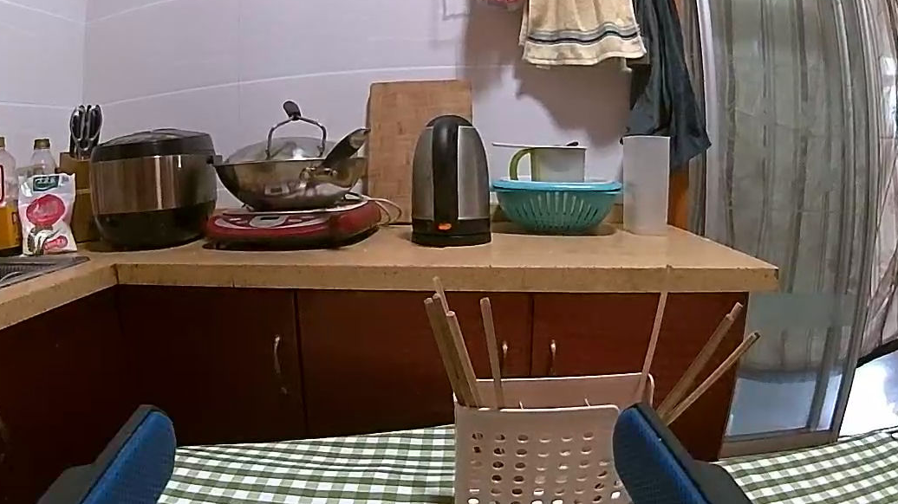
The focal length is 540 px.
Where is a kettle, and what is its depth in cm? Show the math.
Location: (450, 191)
Endpoints: (411, 180), (489, 180)
Size in the image = 489 - 411 = 78 px
Actual size ≈ 14.2 cm
Distance from the camera = focal length × actual size / size in the image = 540 × 14.2 / 78 = 98.3 cm
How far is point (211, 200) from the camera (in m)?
1.12
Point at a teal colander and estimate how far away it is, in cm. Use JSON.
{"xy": [557, 205], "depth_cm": 101.6}
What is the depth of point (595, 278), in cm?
73.8
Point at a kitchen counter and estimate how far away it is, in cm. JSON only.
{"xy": [440, 257], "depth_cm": 83.5}
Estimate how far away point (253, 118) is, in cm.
136.4
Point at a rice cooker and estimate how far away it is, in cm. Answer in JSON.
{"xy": [149, 187], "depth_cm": 97.6}
